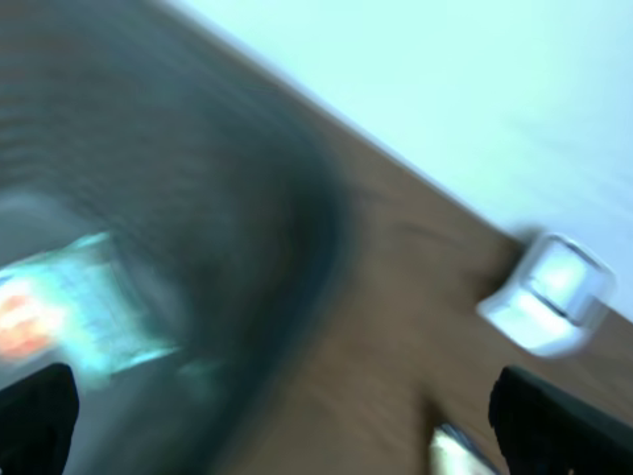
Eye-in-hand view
Input: Tell me the distance from the camera to the point at (460, 281). A rough figure will do.
Output: Approx. 56 cm.
Input: Distance of the point at (290, 218) from the lens? A rough figure will do.
Output: Approx. 51 cm.
Input: The point at (228, 312) and the point at (435, 364): which is further from the camera?
Output: The point at (435, 364).
